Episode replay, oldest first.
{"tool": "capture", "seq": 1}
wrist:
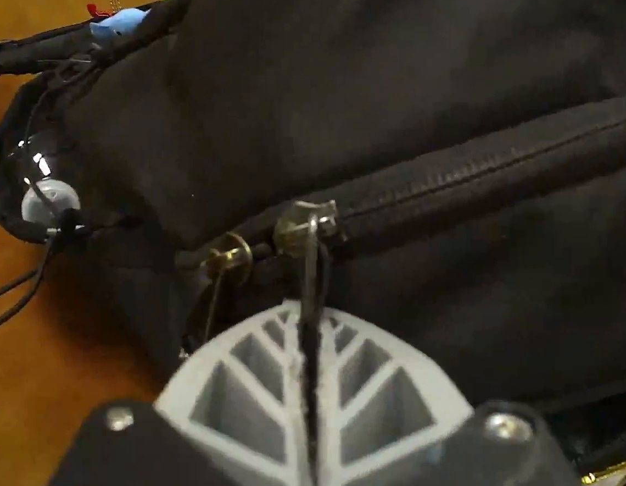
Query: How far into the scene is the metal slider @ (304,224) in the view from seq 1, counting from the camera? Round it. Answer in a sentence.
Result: Its depth is about 13 cm.
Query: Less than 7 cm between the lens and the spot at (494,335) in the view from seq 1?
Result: no
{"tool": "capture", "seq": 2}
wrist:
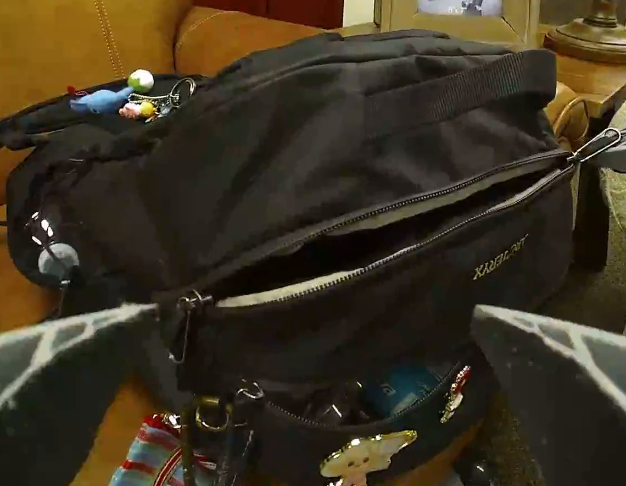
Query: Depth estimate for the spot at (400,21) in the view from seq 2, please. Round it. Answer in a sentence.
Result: It's about 94 cm away.
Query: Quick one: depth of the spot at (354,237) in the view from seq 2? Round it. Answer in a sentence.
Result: The camera is 25 cm from the spot at (354,237) in the view from seq 2.
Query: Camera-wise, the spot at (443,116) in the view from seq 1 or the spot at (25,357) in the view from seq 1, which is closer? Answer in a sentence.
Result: The nearer one is the spot at (443,116) in the view from seq 1.
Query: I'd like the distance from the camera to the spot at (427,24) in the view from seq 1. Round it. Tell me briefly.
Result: Roughly 12 cm.
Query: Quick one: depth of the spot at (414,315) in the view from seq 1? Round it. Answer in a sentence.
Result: The depth is 13 cm.
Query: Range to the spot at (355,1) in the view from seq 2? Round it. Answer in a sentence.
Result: I'd say 275 cm.
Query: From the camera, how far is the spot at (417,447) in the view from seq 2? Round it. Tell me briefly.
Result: 31 cm, roughly.
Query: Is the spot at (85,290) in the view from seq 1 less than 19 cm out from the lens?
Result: no
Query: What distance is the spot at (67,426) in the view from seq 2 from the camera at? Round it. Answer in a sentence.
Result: The camera is 9 cm from the spot at (67,426) in the view from seq 2.
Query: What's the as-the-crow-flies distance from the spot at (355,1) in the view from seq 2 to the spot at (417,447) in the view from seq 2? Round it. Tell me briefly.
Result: 282 cm or so.
